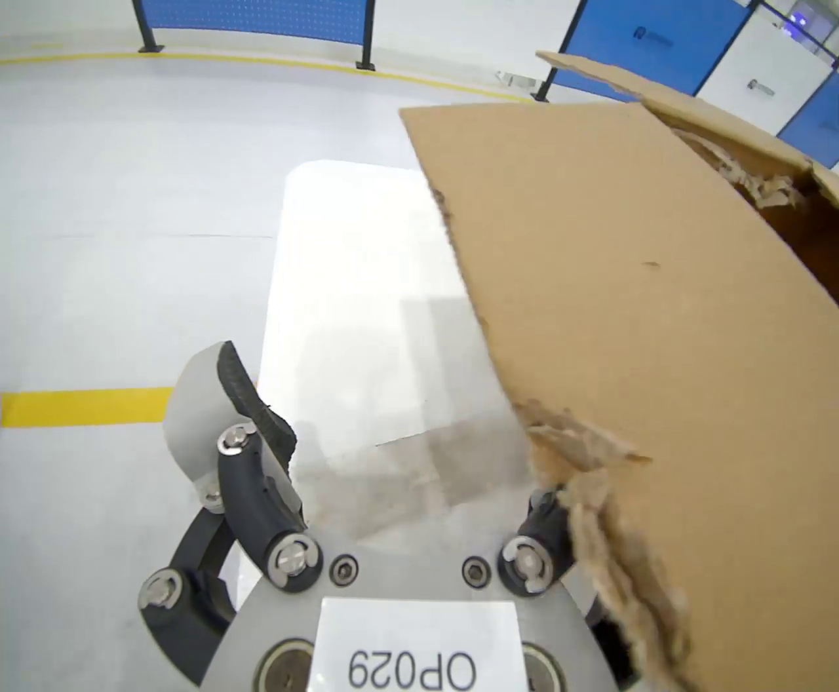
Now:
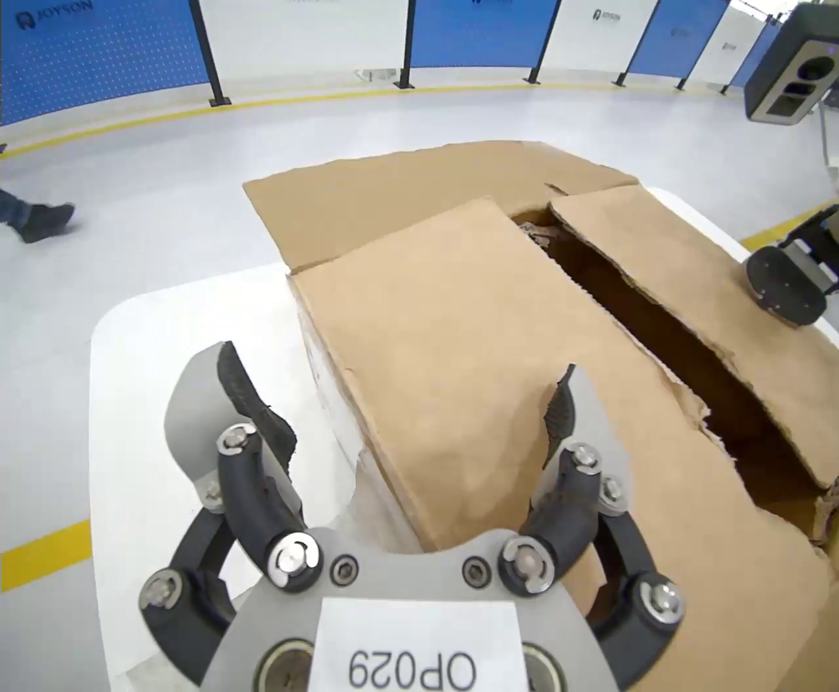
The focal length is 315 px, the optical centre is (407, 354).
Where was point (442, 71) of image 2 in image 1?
[581, 93]
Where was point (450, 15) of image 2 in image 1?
[607, 42]
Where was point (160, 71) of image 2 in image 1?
[321, 22]
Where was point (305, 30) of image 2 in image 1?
[465, 20]
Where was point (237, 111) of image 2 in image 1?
[379, 78]
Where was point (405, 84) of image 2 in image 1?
[541, 97]
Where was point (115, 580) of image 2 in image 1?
[280, 382]
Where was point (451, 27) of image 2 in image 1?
[604, 54]
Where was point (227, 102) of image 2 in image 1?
[371, 68]
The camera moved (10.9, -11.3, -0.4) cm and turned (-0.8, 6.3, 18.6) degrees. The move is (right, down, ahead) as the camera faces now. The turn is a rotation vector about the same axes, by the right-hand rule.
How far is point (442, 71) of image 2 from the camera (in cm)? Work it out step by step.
Same point in image 1: (581, 93)
Lens distortion: too large to triangulate
Depth ≈ 257.7 cm
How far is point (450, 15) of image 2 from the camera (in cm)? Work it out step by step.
Same point in image 1: (607, 42)
Lens distortion: too large to triangulate
Depth ≈ 227.0 cm
